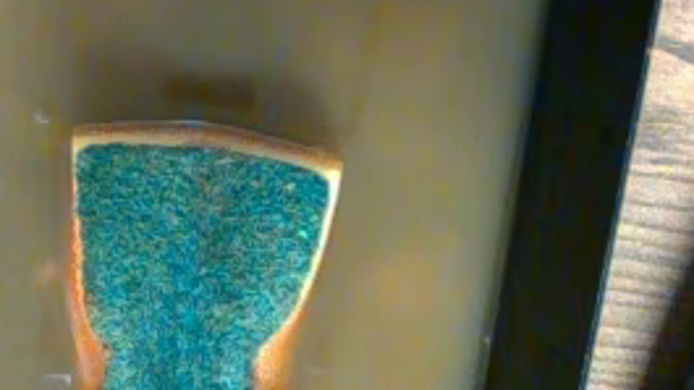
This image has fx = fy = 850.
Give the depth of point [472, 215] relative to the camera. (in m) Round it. 0.20 m.
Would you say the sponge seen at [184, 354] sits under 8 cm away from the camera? No.
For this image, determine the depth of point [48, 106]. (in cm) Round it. 18 cm.
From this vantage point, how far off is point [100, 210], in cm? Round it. 16 cm.
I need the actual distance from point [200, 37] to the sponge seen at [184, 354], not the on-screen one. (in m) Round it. 0.07 m.
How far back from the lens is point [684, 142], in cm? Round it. 21 cm.
